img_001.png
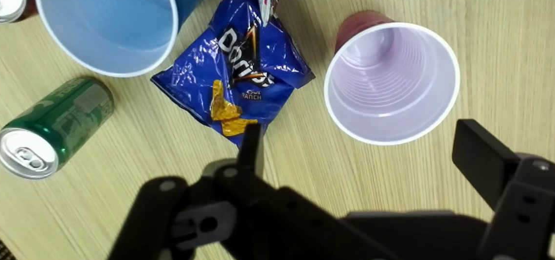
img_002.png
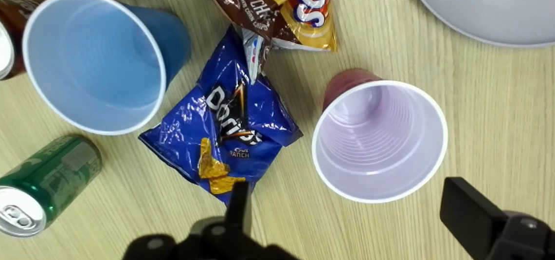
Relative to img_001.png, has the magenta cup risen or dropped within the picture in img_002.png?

Dropped

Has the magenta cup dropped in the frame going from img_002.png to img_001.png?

No

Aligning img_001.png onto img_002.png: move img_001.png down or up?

Down

